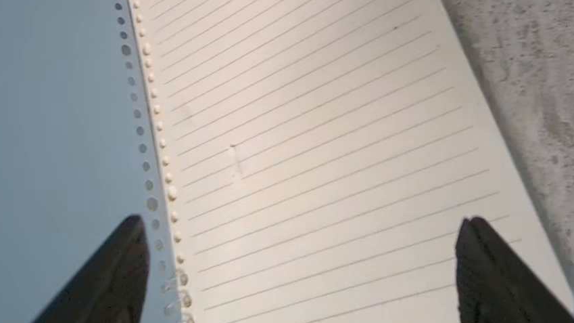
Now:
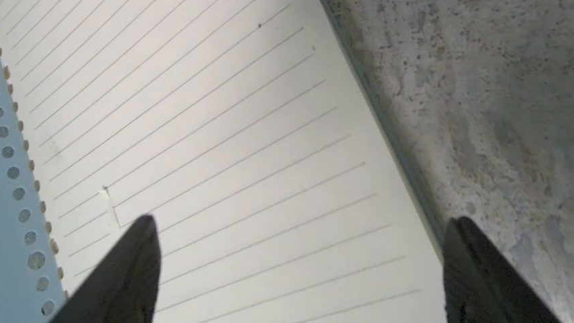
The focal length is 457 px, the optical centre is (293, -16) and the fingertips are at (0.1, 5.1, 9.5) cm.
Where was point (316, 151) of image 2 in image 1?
[433, 117]
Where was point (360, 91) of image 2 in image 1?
[474, 77]
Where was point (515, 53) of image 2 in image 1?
out of view
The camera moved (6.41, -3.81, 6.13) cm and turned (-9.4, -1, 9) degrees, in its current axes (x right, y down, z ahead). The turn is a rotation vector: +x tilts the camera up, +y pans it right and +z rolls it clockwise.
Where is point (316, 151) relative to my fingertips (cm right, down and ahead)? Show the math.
Match in image 1: (433, 117)
Lens distortion: small
Corrected for the turn = (433, 117) rotated by (9.4, 1, -9) degrees = (450, 16)
Parallax in y = 16 - 151 = -135 px
Pixels from centre = 16 - (-16) = 32 px
Depth = (focal length * move down - pixels from centre * move ahead) / parallax = (457 * (-3.81) - 32 * 6.13) / (-135) = (-1741.17 - 196.16) / (-135) = -1937.33 / (-135) = 14.4 cm
Right of the camera ≈ 0.7 cm
Down from the camera ≈ 4.9 cm
From the fingertips = (right, down, depth) - fingertips = (0.7, 4.9, 14.4) - (0.1, 5.1, 9.5) = (0.6, -0.2, 4.9) cm
Between the fingers? no
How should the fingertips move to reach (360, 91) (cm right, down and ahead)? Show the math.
Match in image 1: (474, 77)
Lens distortion: small
Corrected for the turn = (474, 77) rotated by (9.4, 1, -9) degrees = (487, -28)
Parallax in x = 487 - 360 = 127 px
Pixels from centre = 487 - 293 = 194 px
Depth = (focal length * move right - pixels from centre * move ahead) / parallax = (457 * 6.41 - 194 * 6.13) / 127 = (2929.37 - 1189.22) / 127 = 1740.15 / 127 = 13.7 cm
Right of the camera ≈ 2.0 cm
Down from the camera ≈ 3.0 cm
From the fingertips = (right, down, depth) - fingertips = (2.0, 3.0, 13.7) - (0.1, 5.1, 9.5) = (1.9, -2.1, 4.2) cm
Between the fingers? no
